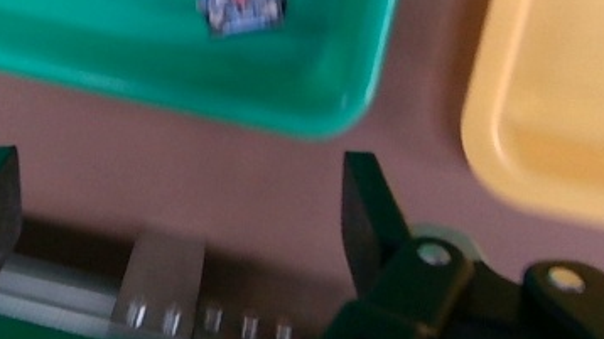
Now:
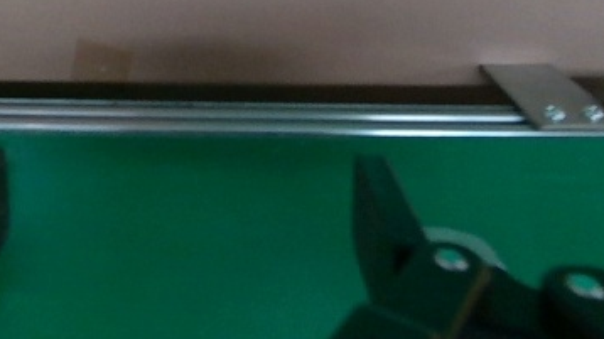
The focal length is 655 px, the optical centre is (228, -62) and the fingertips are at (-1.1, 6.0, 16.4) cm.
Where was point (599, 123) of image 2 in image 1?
[171, 336]
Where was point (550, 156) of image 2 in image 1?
out of view
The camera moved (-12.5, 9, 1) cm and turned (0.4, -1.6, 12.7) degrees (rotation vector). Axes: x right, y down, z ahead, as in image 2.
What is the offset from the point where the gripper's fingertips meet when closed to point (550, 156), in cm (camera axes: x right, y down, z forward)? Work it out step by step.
Match in image 1: out of view, so can't triangulate
Depth ≈ 24.8 cm
Right of the camera = (x - centre x) · depth / focal length = (550 - 228) · 24.8 / 655 = 12.2 cm
Down from the camera = (y - centre y) · depth / focal length = (156 - (-62)) · 24.8 / 655 = 8.3 cm
Offset = (right, down, depth) - fingertips = (12.2, 8.3, 24.8) - (-1.1, 6.0, 16.4) = (13.3, 2.3, 8.4) cm
Between the fingers? no
